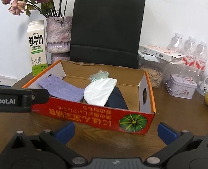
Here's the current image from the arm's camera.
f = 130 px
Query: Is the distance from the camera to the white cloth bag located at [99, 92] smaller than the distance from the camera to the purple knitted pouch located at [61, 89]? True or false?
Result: True.
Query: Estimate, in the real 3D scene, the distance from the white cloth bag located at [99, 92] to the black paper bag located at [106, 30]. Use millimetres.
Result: 222 mm.
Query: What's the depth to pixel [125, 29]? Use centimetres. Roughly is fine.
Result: 38 cm.
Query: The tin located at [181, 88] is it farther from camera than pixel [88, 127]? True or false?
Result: True.
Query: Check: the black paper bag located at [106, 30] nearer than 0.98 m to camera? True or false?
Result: True.
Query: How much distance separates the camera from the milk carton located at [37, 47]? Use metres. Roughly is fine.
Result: 0.45 m.
